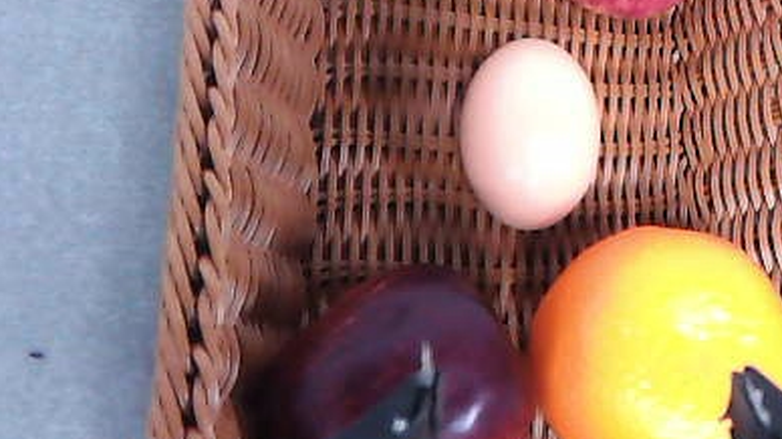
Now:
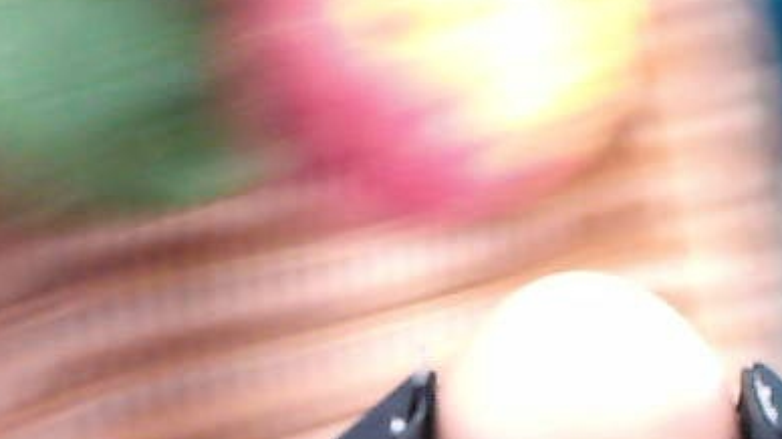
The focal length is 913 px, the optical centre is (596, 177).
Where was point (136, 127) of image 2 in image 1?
out of view
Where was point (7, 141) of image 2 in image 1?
out of view
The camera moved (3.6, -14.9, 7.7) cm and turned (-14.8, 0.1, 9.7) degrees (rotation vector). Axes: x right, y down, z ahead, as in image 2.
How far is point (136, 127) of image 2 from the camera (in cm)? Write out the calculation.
In image 1: out of view, so can't triangulate
Depth by eye ≈ 18.0 cm
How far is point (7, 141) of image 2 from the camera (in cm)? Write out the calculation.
In image 1: out of view, so can't triangulate
Depth by eye ≈ 16.8 cm
